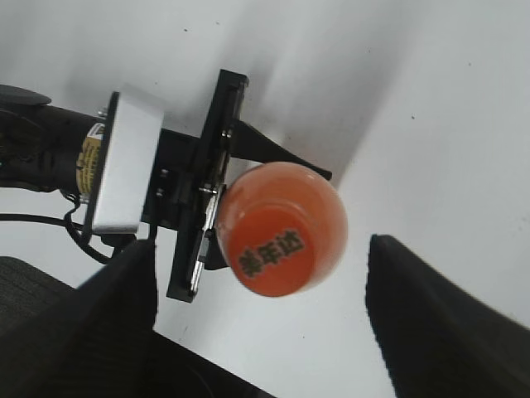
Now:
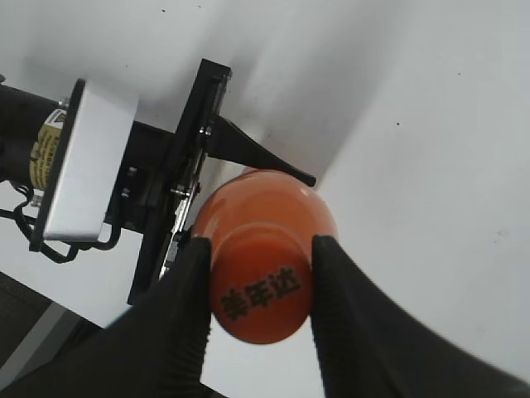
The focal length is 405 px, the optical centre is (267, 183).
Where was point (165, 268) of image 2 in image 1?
[198, 262]
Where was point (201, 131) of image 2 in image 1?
[223, 134]
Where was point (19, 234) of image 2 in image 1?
[69, 241]
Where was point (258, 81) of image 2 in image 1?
[276, 87]
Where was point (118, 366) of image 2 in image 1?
on the gripper
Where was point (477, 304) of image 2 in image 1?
[505, 290]
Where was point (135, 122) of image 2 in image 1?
[164, 129]
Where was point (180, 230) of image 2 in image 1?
[210, 227]
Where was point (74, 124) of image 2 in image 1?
[113, 129]
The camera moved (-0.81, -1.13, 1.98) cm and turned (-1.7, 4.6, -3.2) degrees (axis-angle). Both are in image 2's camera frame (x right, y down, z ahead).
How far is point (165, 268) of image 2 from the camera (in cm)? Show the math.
Same point in image 1: (198, 262)
Lens distortion: small
Without the rotation = (198, 262) rotated by (1.7, -4.6, 3.2) degrees = (160, 246)
Parallax in y = 246 - 268 = -22 px
Pixels from centre = 246 - 183 = 63 px
Depth = (focal length · move down - pixels from centre · move ahead) / parallax = (405 · (-1.13) - 63 · 1.98) / (-22) = (-457.65 - 124.74) / (-22) = -582.39 / (-22) = 26.5 cm
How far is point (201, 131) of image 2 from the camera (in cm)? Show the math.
Same point in image 1: (223, 134)
Lens distortion: small
Without the rotation = (223, 134) rotated by (1.7, -4.6, 3.2) degrees = (193, 118)
Parallax in y = 118 - 131 = -13 px
Pixels from centre = 118 - 183 = -65 px
Depth = (focal length · move down - pixels from centre · move ahead) / parallax = (405 · (-1.13) - (-65) · 1.98) / (-13) = (-457.65 - (-128.7)) / (-13) = -328.95 / (-13) = 25.3 cm
